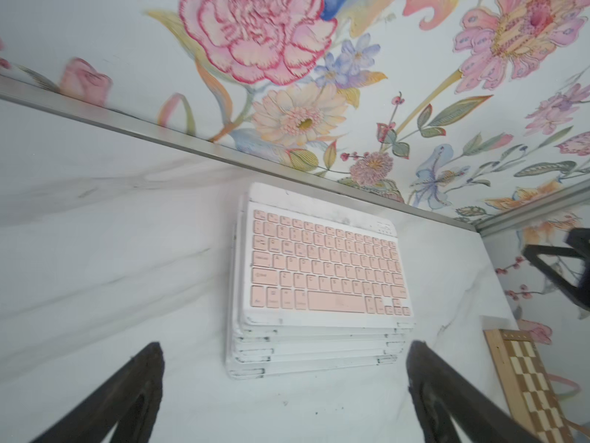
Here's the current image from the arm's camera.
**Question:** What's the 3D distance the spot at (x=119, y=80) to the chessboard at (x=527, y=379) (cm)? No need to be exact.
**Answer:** 79 cm

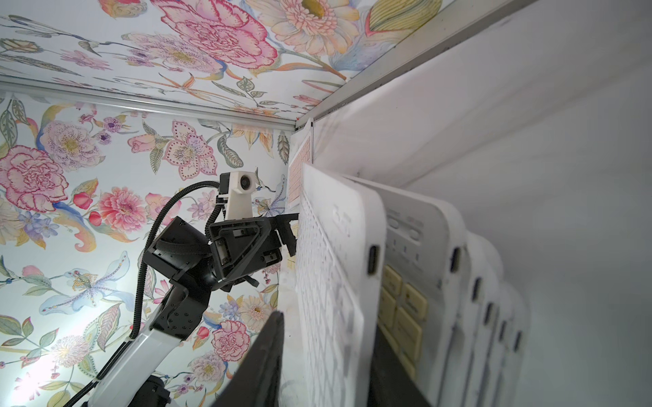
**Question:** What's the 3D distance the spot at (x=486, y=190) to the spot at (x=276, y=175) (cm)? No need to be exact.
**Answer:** 71 cm

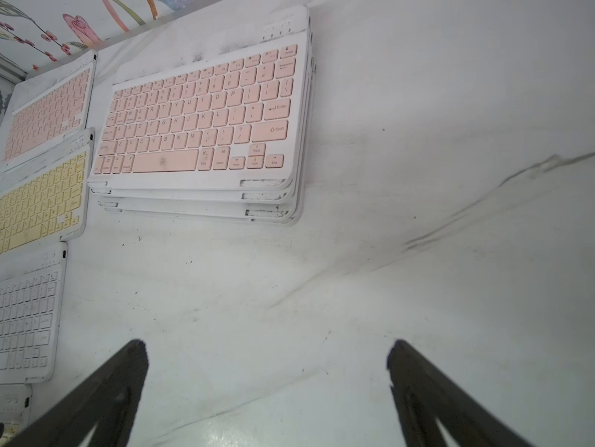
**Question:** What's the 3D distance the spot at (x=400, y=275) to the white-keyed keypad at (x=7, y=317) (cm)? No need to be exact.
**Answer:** 48 cm

